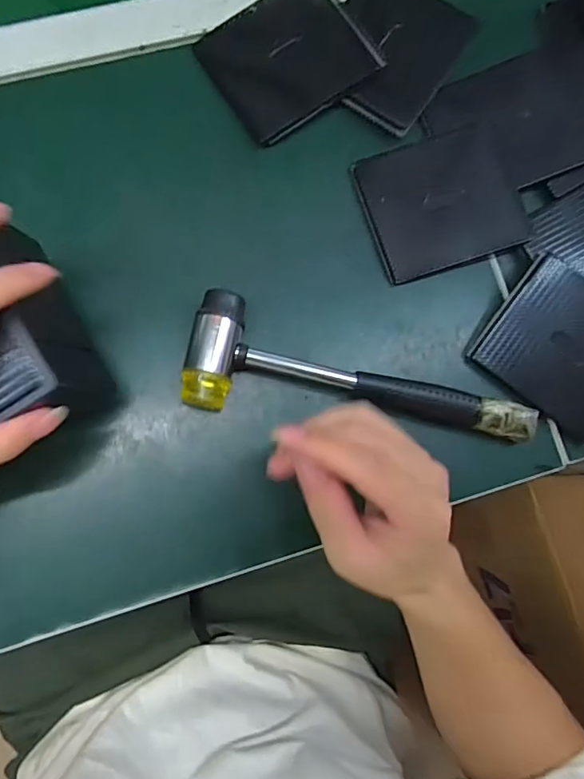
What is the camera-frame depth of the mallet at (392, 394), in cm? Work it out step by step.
Edge pixels: (198, 308), (532, 437)
Real span across the view ≈ 25.4 cm
Span in pixels = √((532 - 198)² + (437 - 308)²) = 358 px
Focal length ≈ 510 px
Distance from the camera = focal length × real span / span in pixels = 510 × 25.4 / 358 = 36.2 cm
